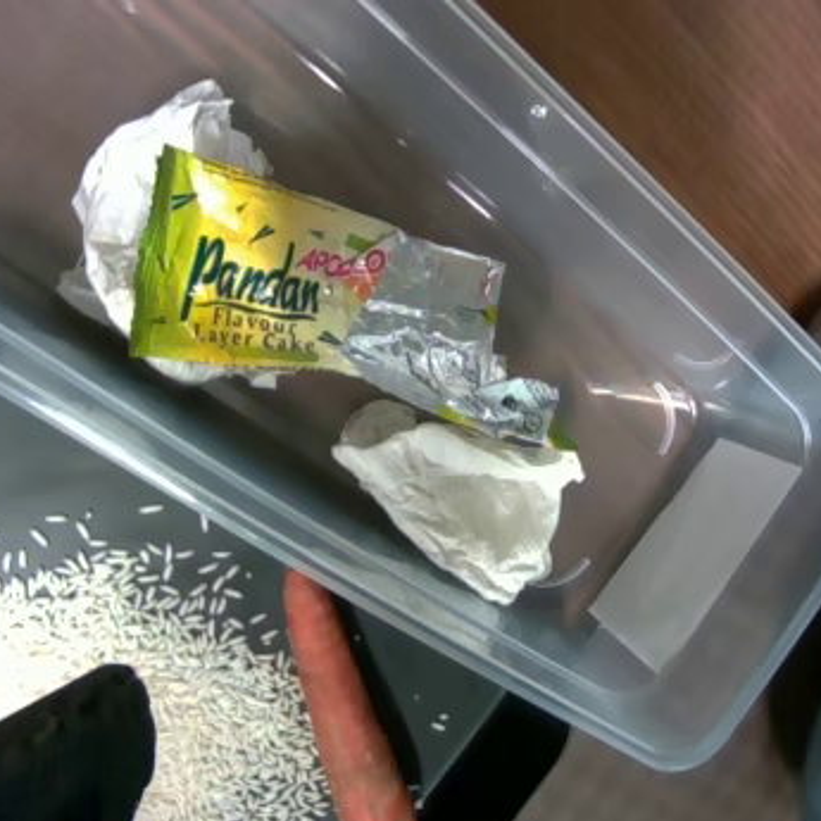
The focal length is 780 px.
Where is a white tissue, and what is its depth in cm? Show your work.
Location: (467, 489)
Endpoints: (335, 452), (553, 534)
Size in the image = sqrt((553 - 335)^2 + (534 - 452)^2) = 233 px
Real size ≈ 8.1 cm
Depth = focal length * real size / size in the image = 780 * 8.1 / 233 = 27.1 cm
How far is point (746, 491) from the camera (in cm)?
29.4
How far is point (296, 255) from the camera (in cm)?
22.9
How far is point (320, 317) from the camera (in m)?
0.240
